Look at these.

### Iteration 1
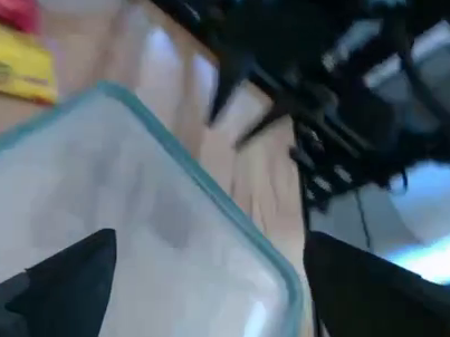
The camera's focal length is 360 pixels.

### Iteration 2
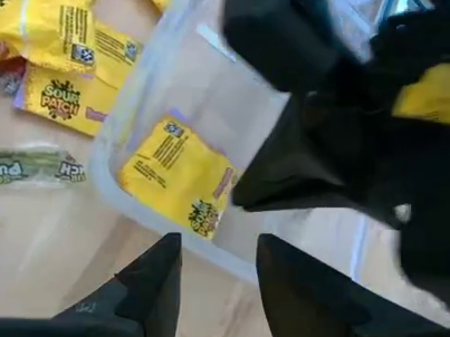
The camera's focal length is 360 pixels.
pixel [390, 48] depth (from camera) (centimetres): 15.3
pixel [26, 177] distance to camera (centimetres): 19.7
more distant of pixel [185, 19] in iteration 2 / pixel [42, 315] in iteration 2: pixel [185, 19] in iteration 2
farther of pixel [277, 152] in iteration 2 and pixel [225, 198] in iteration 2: pixel [225, 198] in iteration 2
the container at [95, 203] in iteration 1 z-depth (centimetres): 28.9
